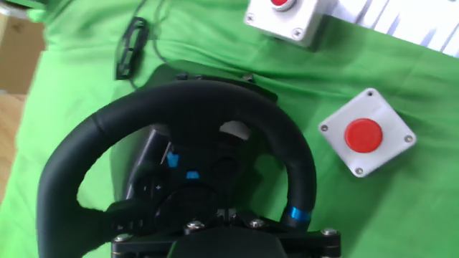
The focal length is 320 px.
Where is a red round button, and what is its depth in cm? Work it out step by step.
Location: (363, 132)
Endpoints: (363, 118), (363, 153)
Size in the image = 153 - 118 = 35 px
Real size ≈ 3.3 cm
Depth = focal length × real size / size in the image = 320 × 3.3 / 35 = 30.2 cm
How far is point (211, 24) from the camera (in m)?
0.474
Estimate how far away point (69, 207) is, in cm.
25.6
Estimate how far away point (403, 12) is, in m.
0.379
